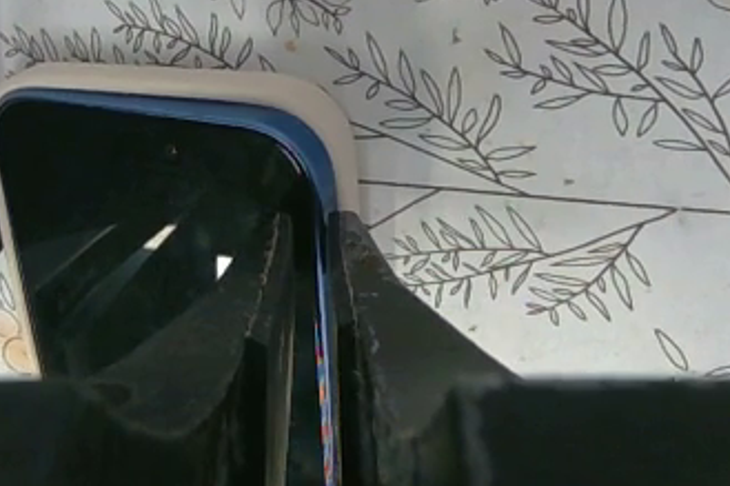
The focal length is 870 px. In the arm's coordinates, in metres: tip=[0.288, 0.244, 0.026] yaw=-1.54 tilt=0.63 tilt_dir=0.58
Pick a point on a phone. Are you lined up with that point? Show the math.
Phone: pixel (132, 171)
Going straight down, the gripper lands at: (312, 229)
Error right in the picture ≈ -0.036 m
Error up in the picture ≈ 0.006 m
Picture right, in the arm's axes = (cos(yaw), sin(yaw)) = (cos(-1.54), sin(-1.54)) = (0.031, -1.000)
Picture up, in the arm's axes = (-sin(yaw), cos(yaw)) = (1.000, 0.031)
Move = error right × picture right + error up × picture up = -0.036 × (0.031, -1.000) + 0.006 × (1.000, 0.031) = (0.005, 0.036) m
Target = tip + move = (0.288, 0.244) + (0.005, 0.036) = (0.293, 0.280) m
Distance to move = √(0.005² + 0.036²) = 0.036 m
Lined up (within 0.02 m)? 0.036 ≥ 0.02, so no
